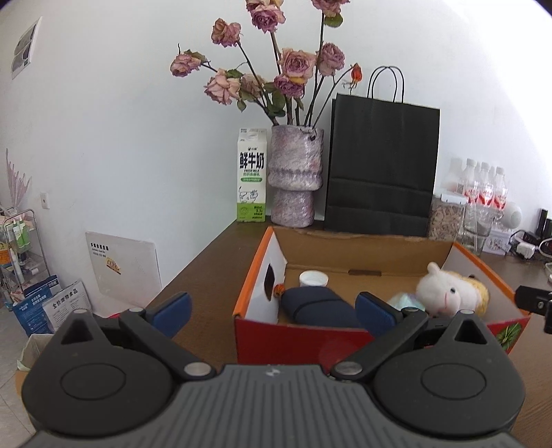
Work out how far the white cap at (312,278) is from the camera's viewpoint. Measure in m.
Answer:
0.366 m
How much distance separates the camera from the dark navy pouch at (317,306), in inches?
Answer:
10.3 in
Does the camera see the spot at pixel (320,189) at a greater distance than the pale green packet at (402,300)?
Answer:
yes
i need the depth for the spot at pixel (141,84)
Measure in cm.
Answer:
68.5 cm
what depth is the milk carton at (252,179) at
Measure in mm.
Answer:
622 mm
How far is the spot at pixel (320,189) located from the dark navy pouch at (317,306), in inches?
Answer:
17.0 in
